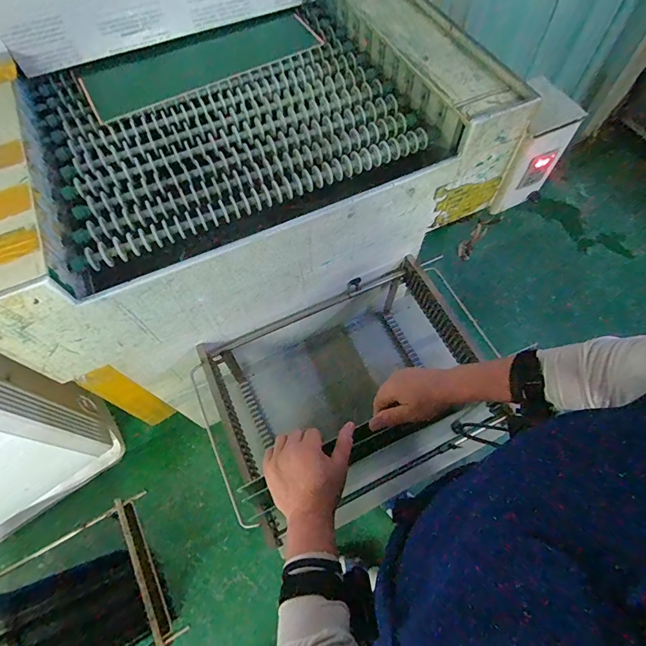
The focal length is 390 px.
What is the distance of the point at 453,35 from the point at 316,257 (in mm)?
559

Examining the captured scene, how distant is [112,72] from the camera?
89.1 centimetres

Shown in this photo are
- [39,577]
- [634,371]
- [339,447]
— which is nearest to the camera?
[634,371]

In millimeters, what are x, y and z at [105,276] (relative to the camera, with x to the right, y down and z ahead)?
(-366, -79, 665)

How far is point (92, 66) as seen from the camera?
86.9cm

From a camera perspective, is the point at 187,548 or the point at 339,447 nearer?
the point at 339,447

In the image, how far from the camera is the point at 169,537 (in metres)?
1.40

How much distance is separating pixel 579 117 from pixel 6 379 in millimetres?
1486

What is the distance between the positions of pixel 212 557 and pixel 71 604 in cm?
49.1

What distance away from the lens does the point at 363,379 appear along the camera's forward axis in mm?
1091

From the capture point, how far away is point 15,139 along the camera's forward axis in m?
0.67

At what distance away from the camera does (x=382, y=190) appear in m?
0.70

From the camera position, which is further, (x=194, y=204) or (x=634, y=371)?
(x=194, y=204)

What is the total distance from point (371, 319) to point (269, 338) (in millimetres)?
301

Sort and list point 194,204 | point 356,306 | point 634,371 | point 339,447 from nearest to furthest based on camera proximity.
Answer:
point 634,371 → point 339,447 → point 194,204 → point 356,306

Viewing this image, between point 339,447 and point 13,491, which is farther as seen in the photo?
point 13,491

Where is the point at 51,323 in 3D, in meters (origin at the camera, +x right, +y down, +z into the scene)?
(-0.415, 0.001, 0.603)

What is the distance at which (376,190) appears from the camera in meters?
0.70

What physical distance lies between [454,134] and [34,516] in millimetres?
1854

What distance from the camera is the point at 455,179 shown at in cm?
78.7

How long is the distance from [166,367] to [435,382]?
618 mm

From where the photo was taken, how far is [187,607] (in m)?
1.30

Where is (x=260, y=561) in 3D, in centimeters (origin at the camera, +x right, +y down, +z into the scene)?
(-21.2, 81.0, 134.2)
